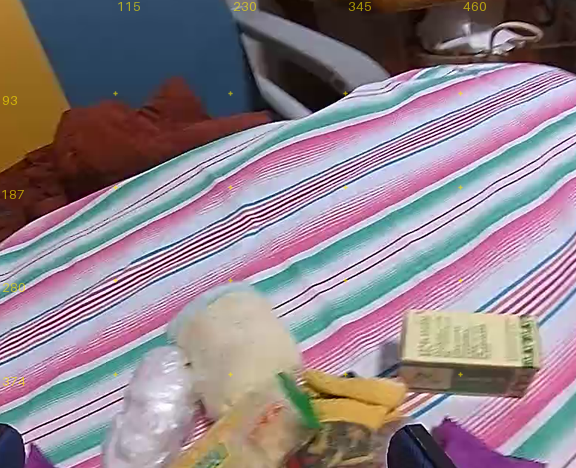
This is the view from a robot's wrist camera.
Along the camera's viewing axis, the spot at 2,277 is 35.9 centimeters out.
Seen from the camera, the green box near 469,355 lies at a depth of 20.5 centimeters.
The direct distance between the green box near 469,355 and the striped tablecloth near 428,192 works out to 17.0 centimeters.
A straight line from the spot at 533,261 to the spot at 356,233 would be 12.9 centimeters long.
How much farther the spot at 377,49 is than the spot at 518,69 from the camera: 42.4 centimeters.
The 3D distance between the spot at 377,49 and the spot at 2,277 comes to 85.0 centimeters.
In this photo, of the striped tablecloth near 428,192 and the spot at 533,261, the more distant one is the striped tablecloth near 428,192.
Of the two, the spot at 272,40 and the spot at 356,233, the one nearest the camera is the spot at 356,233.
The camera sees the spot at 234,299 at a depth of 24.7 centimeters.
